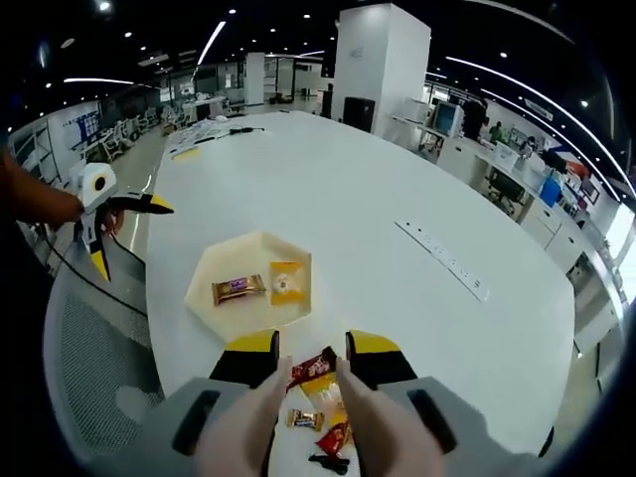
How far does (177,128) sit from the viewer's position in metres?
3.88

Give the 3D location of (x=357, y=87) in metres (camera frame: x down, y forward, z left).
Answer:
(-2.185, 2.378, -0.604)

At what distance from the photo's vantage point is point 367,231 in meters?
0.46

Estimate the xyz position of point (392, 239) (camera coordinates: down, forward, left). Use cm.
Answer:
(-0.1, 44.8, -17.2)

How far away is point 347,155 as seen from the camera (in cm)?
80.9

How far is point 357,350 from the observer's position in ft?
0.28

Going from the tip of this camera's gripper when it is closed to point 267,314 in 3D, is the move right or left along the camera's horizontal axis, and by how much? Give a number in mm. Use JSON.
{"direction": "left", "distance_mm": 83}

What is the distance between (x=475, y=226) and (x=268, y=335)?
2.270 feet

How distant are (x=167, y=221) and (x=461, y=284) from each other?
2.350 ft

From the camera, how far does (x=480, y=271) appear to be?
0.39m

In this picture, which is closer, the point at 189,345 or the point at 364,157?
the point at 189,345

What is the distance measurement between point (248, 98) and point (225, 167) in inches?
237.82

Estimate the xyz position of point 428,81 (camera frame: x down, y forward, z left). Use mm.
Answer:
(-5190, 4611, -3720)

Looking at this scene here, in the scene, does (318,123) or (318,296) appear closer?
(318,296)

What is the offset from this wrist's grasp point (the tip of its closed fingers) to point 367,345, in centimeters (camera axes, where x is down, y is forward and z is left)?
(-0.5, -3.8, -1.4)

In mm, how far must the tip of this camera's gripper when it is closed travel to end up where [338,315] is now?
195

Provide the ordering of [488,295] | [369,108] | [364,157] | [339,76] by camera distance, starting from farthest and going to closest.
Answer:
[339,76]
[369,108]
[364,157]
[488,295]

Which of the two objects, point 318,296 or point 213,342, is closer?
point 213,342

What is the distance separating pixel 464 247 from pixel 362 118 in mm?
2522

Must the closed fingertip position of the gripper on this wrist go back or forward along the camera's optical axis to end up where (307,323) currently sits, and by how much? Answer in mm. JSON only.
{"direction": "forward", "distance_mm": 171}

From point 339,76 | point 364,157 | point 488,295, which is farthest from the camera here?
point 339,76

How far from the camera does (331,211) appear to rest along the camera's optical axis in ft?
1.68

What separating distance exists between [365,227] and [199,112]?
207.70 inches

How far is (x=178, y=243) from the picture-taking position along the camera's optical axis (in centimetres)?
39.5

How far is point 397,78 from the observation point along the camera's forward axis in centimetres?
204.8

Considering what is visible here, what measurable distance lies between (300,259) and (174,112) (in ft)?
21.17

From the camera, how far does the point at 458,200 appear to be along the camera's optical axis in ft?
2.09
